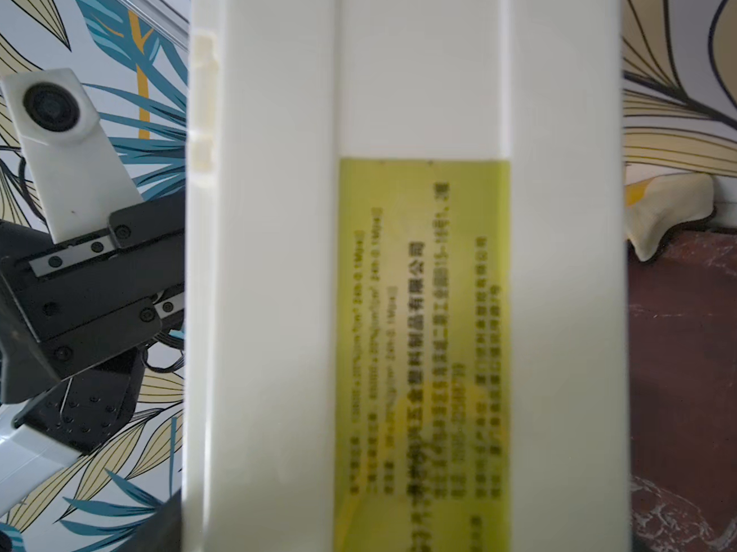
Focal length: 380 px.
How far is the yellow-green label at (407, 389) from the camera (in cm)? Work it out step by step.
Real span ≈ 3.0 cm
Edges: (336, 389), (508, 389)
Apparent span = 508 − 336 = 172 px
Depth = focal length × real span / apparent span = 380 × 3.0 / 172 = 6.6 cm
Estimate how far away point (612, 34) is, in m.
0.068
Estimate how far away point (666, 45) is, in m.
0.246
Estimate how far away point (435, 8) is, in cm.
6.9
